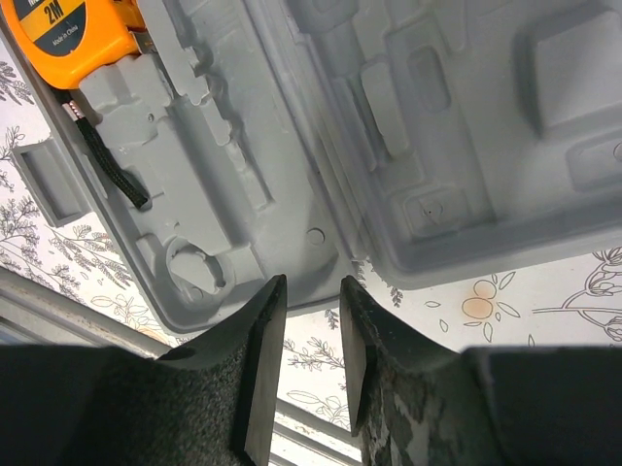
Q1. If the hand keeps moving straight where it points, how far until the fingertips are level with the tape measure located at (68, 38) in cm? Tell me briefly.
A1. Roughly 8.6 cm.

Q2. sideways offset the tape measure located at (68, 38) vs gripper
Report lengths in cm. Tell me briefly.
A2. Maybe 10.5 cm to the left.

